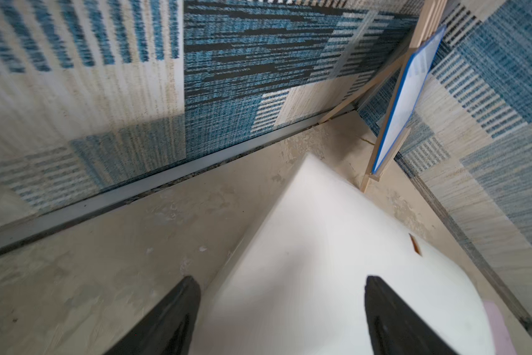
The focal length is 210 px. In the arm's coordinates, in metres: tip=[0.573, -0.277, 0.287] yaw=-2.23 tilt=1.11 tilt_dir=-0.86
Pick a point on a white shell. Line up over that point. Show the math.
White shell: at (319, 245)
Where the gripper would land: (216, 310)
Gap right in the picture ≈ 0.023 m
Gap up in the picture ≈ 0.021 m
Picture right, in the arm's axes = (cos(yaw), sin(yaw)) = (cos(-2.23), sin(-2.23)) = (-0.612, -0.790)
Picture up, in the arm's axes = (-sin(yaw), cos(yaw)) = (0.790, -0.612)
Move = gap right × picture right + gap up × picture up = 0.023 × (-0.612, -0.790) + 0.021 × (0.790, -0.612) = (0.003, -0.031) m
Target = tip + move = (0.573, -0.277) + (0.003, -0.031) = (0.576, -0.308) m
Distance to move = √(0.003² + (-0.031)²) = 0.031 m
Lined up before moving (within 0.02 m)? 0.031 ≥ 0.02, so no
